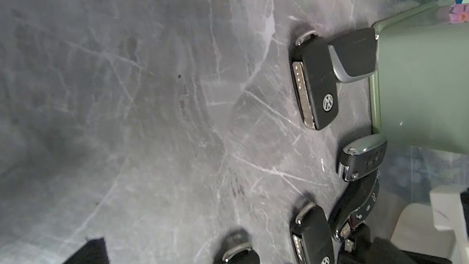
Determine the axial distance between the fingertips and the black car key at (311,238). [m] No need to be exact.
Roughly 0.08 metres.

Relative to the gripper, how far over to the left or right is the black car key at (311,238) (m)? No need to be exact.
0.05 metres to the right.

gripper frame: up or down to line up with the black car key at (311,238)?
Down.

